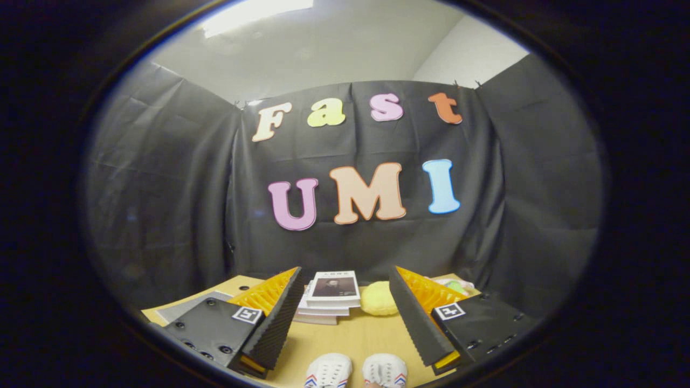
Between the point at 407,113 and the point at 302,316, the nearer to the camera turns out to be the point at 302,316.
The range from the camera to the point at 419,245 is 33.2 inches.
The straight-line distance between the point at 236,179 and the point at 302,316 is 40.2 inches.
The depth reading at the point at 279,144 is 40.2 inches.
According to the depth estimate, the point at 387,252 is 34.4 inches from the camera.
